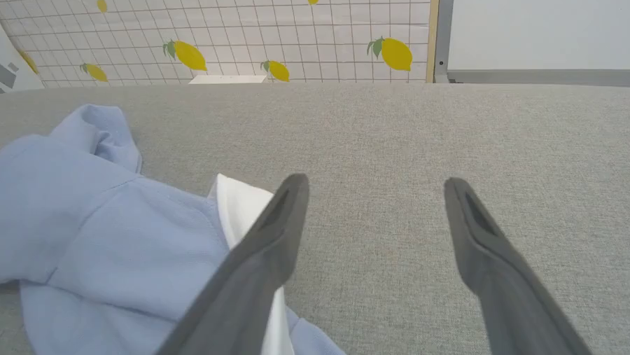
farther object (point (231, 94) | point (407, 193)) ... point (231, 94)
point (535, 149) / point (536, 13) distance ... 84.5 cm
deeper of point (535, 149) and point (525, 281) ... point (535, 149)
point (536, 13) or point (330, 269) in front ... point (330, 269)
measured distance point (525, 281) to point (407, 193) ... 20.1 cm
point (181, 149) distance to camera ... 35.1 cm
